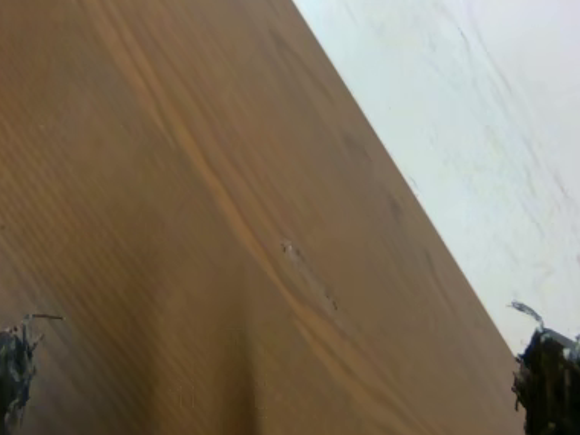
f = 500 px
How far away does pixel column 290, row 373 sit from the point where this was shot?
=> 32.0 cm
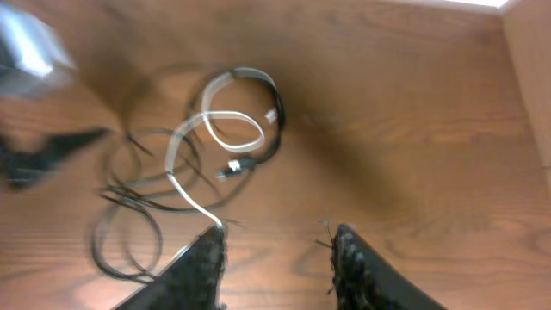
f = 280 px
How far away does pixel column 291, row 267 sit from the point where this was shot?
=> 44.6 cm
